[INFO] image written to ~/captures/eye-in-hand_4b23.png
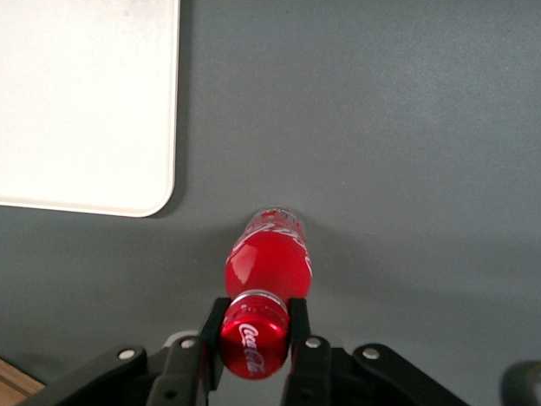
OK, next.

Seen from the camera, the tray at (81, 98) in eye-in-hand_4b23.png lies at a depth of 0.291 m.
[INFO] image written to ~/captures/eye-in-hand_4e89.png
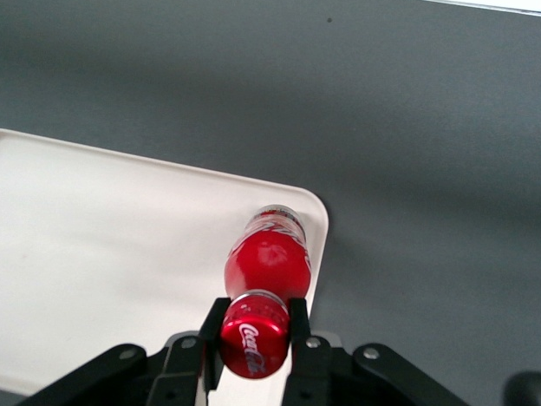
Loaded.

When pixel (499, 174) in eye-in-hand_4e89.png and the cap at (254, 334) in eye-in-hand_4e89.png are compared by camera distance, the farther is pixel (499, 174) in eye-in-hand_4e89.png.
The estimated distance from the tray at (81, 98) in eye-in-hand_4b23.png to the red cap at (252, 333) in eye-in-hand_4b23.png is 0.271 m.
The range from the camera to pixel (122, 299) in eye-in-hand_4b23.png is 0.315 m.
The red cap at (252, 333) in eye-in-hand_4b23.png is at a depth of 0.119 m.
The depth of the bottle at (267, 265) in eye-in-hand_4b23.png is 0.165 m.
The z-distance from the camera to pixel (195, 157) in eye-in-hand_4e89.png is 0.338 m.
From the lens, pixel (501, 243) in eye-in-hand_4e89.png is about 0.316 m away.
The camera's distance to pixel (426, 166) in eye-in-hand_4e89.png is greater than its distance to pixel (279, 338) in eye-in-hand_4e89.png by 0.198 m.
